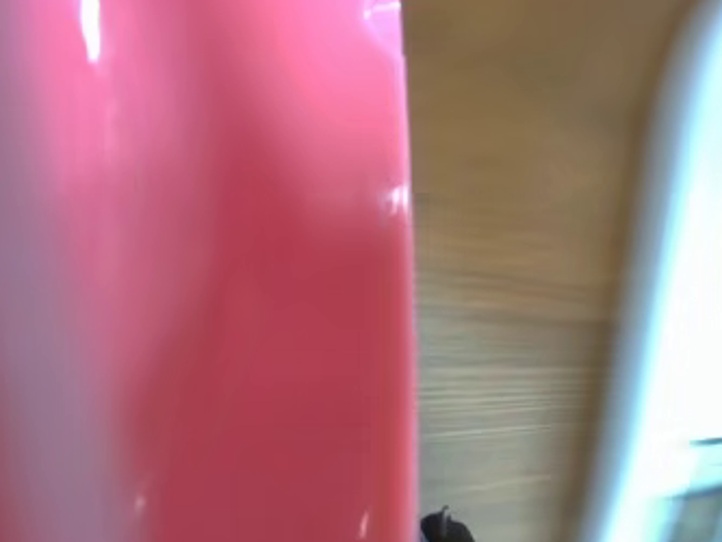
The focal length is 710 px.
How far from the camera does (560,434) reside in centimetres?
19.5

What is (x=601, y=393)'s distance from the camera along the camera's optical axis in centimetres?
20.3

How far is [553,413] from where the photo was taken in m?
0.192

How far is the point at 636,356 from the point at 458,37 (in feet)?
0.323

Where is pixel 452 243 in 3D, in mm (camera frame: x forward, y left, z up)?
(162, -21, 6)

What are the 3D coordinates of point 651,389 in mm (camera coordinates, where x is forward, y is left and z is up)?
(183, -79, -32)

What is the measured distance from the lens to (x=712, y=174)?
7.13 inches

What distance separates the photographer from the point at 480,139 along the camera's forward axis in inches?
6.44

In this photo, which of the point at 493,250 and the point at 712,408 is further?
the point at 712,408

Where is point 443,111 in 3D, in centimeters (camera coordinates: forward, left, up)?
(15.6, -1.9, 3.5)

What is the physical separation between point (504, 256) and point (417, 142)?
0.128ft

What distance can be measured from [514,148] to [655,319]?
6.2cm

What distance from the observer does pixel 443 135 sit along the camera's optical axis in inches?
6.19

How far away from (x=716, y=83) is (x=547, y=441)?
106 mm

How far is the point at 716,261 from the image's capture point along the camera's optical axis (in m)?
0.187

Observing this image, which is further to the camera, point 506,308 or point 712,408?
point 712,408

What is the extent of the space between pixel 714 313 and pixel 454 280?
0.272 ft

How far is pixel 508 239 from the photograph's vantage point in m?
0.173

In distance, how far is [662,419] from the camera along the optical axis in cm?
18.4

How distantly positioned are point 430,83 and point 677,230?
0.263 feet
